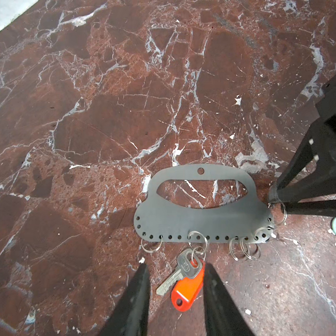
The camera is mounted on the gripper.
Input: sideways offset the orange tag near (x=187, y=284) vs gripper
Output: Right by 1.4 centimeters
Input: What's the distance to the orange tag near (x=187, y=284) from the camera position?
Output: 19.1 centimeters
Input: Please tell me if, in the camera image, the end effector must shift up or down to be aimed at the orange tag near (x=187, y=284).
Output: Down
